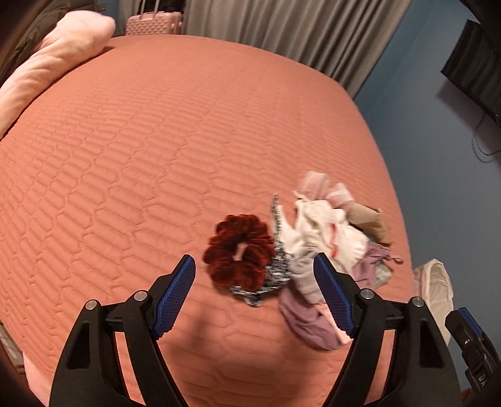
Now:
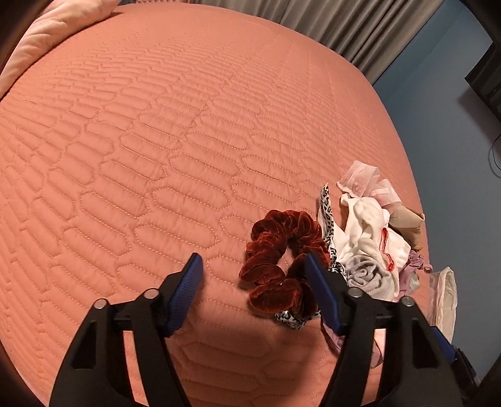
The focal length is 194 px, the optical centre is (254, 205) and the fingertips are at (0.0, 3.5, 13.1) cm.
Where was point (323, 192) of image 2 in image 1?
[273, 199]
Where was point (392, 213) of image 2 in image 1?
[348, 212]
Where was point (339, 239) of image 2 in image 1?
[289, 235]
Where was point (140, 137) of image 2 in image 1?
[136, 169]
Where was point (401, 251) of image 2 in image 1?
[358, 244]
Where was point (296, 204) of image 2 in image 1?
[253, 210]
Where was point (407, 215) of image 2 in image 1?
[363, 211]
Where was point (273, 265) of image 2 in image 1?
[224, 251]
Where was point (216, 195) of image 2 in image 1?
[191, 207]
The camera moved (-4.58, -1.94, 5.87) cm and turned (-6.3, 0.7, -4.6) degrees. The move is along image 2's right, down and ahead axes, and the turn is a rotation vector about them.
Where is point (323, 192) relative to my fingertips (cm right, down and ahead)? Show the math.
In image 1: (273, 199)
Lens distortion: too large to triangulate
Estimated depth ≈ 18.4 cm
Right of the camera ≈ 6.9 cm
Down from the camera ≈ -1.2 cm
From the fingertips = (right, down, depth) − fingertips = (6.9, -1.2, 18.4) − (0.0, 3.5, 13.1) = (6.9, -4.7, 5.3) cm
Between the fingers? no
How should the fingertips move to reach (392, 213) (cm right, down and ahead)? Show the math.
In image 1: (348, 212)
Lens distortion: too large to triangulate
Estimated depth ≈ 21.3 cm
Right of the camera ≈ 18.6 cm
Down from the camera ≈ 1.2 cm
From the fingertips = (right, down, depth) − fingertips = (18.6, 1.2, 21.3) − (0.0, 3.5, 13.1) = (18.6, -2.3, 8.2) cm
Between the fingers? no
